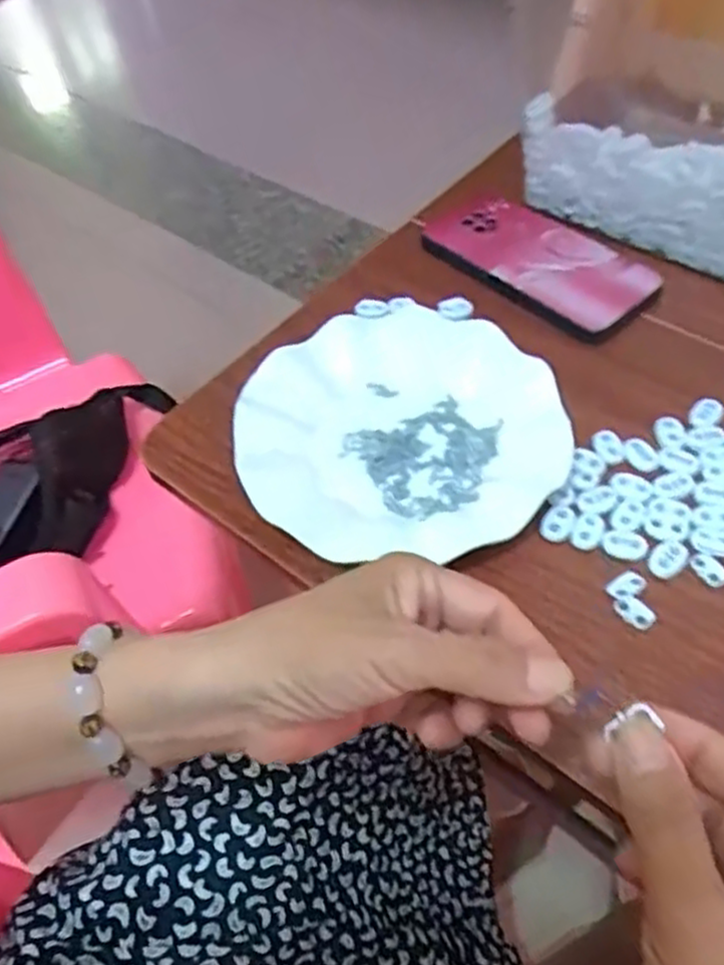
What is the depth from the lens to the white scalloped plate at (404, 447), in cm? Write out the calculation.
Opposite edges: (231, 434), (574, 434)
Physical size across the view: about 20.0 cm
Apparent size = 574 - 231 = 343 px
Focal length: about 760 px
Distance = focal length * physical size / apparent size = 760 * 20.0 / 343 = 44.3 cm
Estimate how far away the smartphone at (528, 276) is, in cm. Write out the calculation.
Opposite edges: (443, 214), (635, 312)
Physical size across the view: about 15.3 cm
Apparent size = sqrt((635 - 443)^2 + (312 - 214)^2) = 216 px
Distance = focal length * physical size / apparent size = 760 * 15.3 / 216 = 53.8 cm
